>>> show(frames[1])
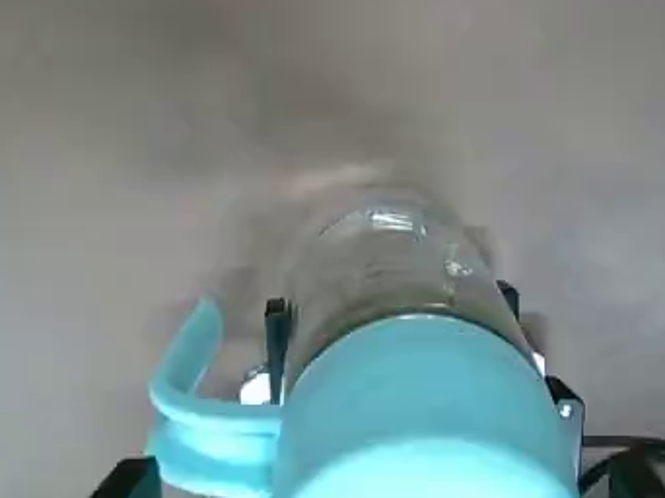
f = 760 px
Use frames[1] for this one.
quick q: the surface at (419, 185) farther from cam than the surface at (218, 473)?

yep

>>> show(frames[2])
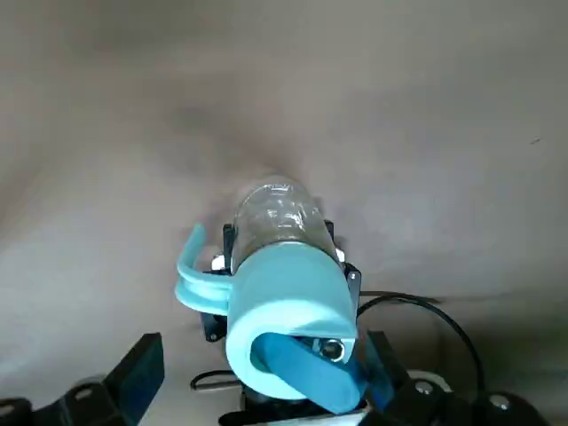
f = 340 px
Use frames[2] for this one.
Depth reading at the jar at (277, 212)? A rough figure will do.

approx. 23 cm

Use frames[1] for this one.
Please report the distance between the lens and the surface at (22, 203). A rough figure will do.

approx. 34 cm

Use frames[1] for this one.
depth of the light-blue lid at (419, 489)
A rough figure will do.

approx. 13 cm

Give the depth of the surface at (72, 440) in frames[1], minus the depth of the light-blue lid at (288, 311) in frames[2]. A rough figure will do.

24 cm

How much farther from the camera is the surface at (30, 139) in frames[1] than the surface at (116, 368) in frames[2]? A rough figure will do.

21 cm

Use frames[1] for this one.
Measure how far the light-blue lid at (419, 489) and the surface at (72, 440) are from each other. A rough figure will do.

approx. 28 cm

